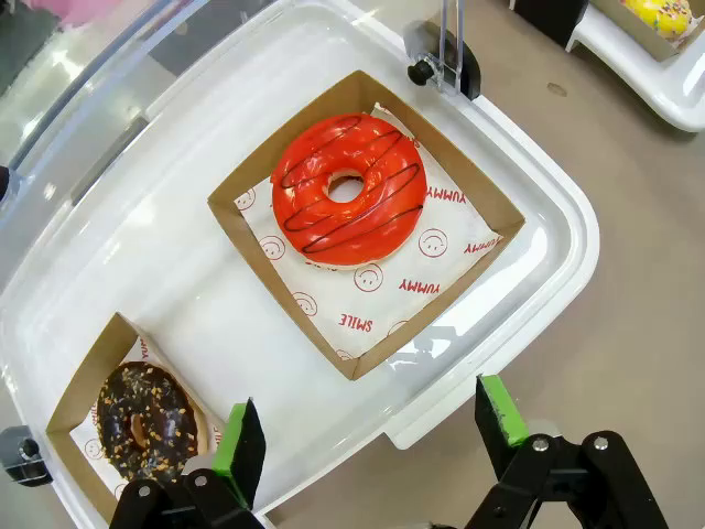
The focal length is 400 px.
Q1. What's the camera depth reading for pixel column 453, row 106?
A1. 226 mm

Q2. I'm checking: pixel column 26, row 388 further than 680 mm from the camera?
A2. no

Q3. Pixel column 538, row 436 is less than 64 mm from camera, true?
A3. no

